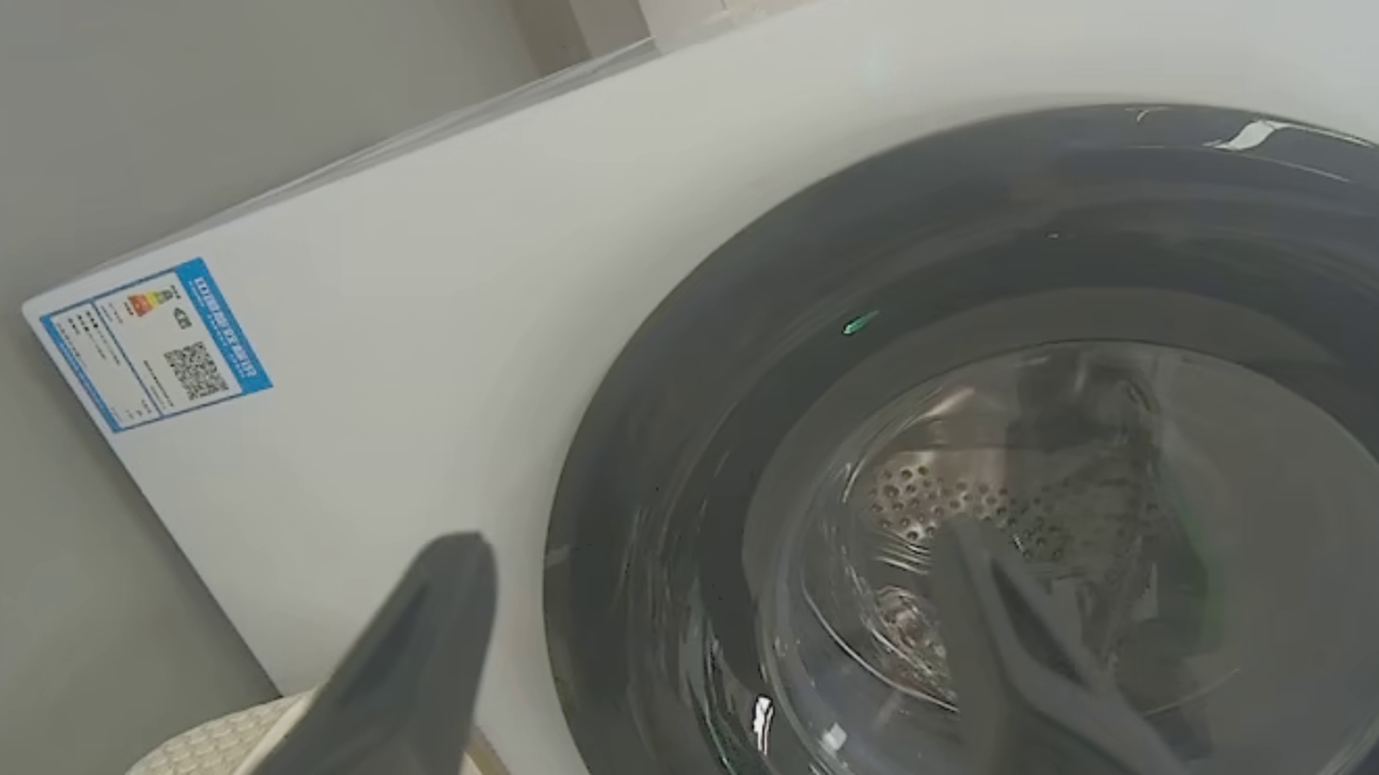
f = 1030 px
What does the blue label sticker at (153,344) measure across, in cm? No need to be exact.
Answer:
7 cm
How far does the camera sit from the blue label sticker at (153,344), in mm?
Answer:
488 mm
